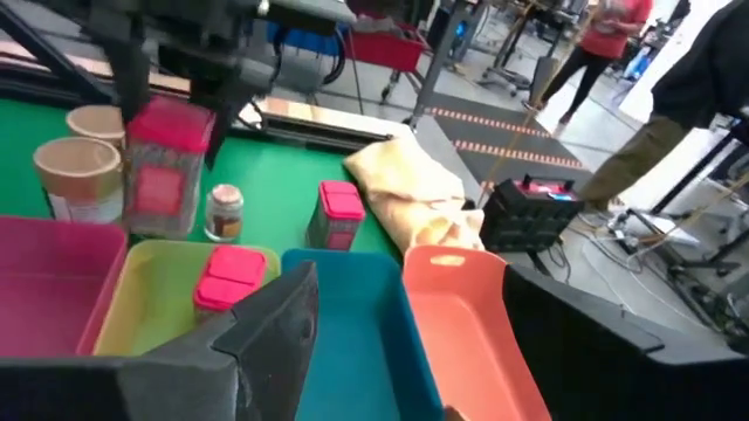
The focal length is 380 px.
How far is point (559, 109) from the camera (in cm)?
463.5
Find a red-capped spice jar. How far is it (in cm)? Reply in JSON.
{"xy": [339, 214], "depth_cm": 42.7}
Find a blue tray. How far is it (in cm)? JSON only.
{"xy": [370, 380], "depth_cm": 37.4}
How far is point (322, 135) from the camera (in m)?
0.693
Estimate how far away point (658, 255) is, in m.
2.592
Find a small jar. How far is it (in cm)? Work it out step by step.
Location: (225, 204)
Edge pixels: (206, 212), (242, 214)
Size in pixels = sqrt((242 - 206)^2 + (214 - 212)^2) = 36 px
Actual size ≈ 3.9 cm
Depth = focal length * actual size / size in pixels = 380 * 3.9 / 36 = 41.2 cm
